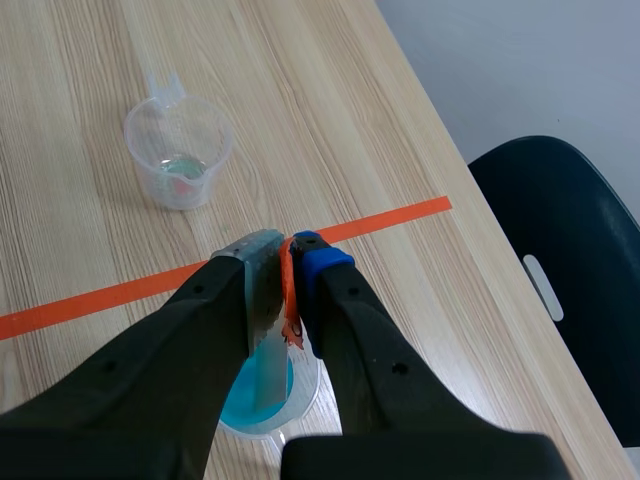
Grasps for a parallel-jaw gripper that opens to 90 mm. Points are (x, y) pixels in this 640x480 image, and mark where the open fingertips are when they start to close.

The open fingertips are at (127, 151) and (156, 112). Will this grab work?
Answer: No

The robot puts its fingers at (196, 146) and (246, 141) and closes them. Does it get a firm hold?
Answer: Yes

